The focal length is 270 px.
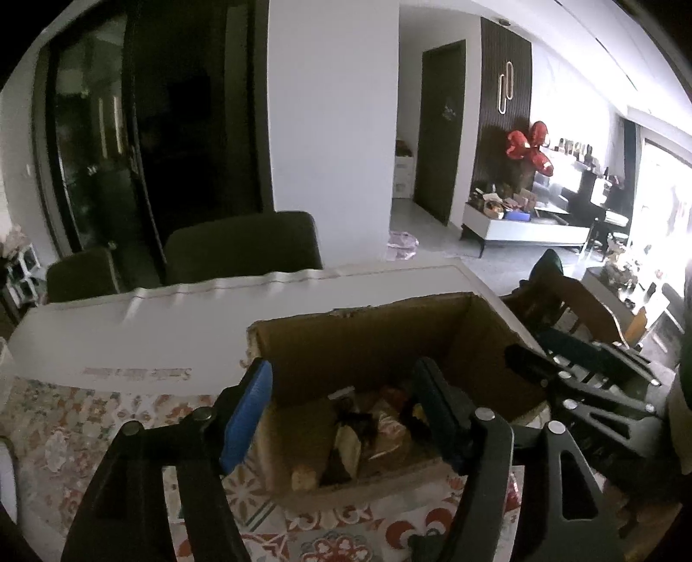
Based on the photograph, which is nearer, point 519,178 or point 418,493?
point 418,493

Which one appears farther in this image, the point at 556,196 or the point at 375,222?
the point at 556,196

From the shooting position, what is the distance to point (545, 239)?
2167mm

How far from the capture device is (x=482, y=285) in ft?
1.76

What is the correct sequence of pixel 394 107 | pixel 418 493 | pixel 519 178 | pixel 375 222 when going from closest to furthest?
pixel 418 493
pixel 394 107
pixel 375 222
pixel 519 178

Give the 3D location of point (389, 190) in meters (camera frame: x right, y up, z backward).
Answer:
(0.242, 0.535, -1.291)

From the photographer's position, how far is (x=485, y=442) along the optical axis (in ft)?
0.20

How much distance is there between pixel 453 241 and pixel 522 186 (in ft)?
3.12

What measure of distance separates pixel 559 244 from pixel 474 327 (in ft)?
10.28

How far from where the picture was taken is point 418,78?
2.45 m

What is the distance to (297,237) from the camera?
1.916 feet

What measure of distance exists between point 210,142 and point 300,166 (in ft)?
1.73

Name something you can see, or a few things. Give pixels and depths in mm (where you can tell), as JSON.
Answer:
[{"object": "floral tablecloth", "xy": [87, 424]}, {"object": "open cardboard box", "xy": [372, 341], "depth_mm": 263}, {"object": "low white cabinet", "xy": [523, 233], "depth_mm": 2050}]

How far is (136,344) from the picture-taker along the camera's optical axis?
38.1 cm

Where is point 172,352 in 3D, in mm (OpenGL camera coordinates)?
(-289, -99, -377)

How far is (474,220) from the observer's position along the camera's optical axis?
2122 mm

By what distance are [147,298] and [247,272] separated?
9.95 inches

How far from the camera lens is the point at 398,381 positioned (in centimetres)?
32.4
